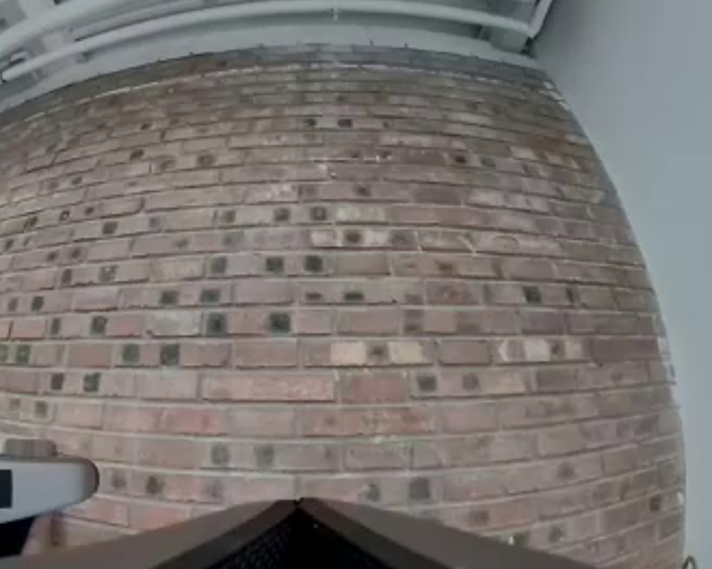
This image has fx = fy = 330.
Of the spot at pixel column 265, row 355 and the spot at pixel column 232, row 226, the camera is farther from the spot at pixel column 232, row 226.
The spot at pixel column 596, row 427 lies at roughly fifty-six centimetres from the camera.
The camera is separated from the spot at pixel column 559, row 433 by fifty-four centimetres.
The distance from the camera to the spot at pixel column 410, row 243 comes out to sixty-seven centimetres.
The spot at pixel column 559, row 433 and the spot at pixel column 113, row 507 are eighty-two centimetres apart.
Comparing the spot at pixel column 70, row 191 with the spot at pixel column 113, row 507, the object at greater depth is the spot at pixel column 70, row 191.
